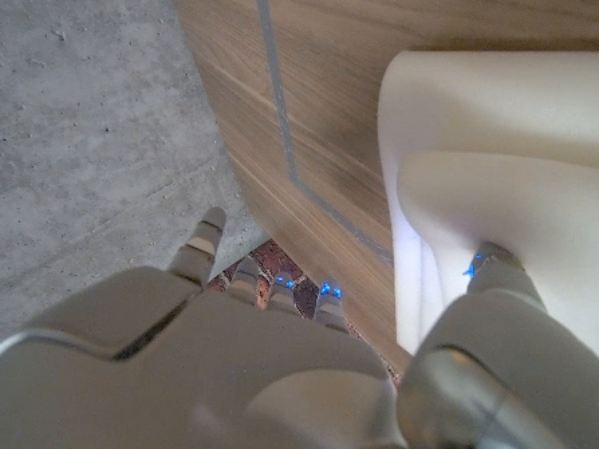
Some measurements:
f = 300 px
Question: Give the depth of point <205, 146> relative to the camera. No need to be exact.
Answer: Around 56 centimetres.

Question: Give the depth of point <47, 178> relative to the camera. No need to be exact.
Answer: Around 43 centimetres.

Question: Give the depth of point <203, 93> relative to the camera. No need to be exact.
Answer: Around 50 centimetres.

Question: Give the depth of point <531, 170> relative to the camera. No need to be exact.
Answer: Around 11 centimetres.

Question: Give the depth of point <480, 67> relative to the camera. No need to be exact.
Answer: Around 12 centimetres.

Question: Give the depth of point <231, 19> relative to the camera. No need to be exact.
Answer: Around 31 centimetres.

